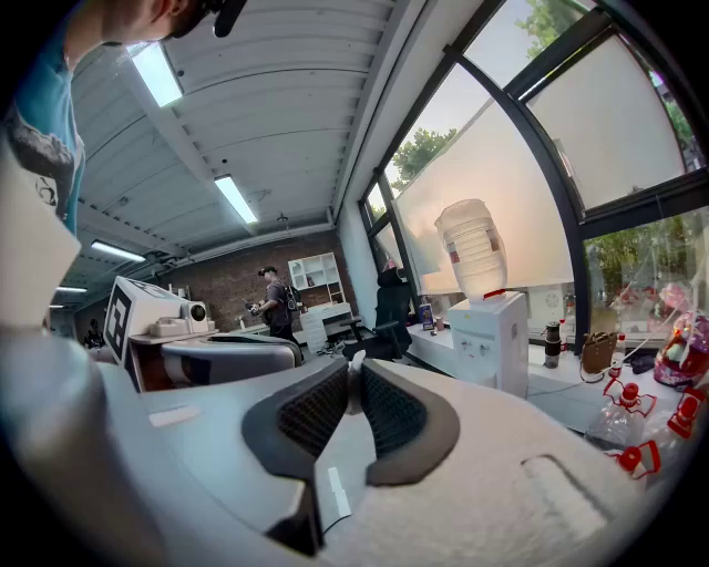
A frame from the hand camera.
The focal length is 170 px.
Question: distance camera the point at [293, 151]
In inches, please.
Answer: Around 67.7 in.

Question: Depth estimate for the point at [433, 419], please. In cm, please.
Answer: About 4.4 cm from the camera.

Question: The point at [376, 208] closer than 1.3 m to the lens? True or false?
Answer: False.

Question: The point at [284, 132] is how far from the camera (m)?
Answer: The depth is 1.388 m.

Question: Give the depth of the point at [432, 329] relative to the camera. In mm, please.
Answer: 1668 mm or so.

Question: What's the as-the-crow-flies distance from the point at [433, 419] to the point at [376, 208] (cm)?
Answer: Roughly 296.5 cm.

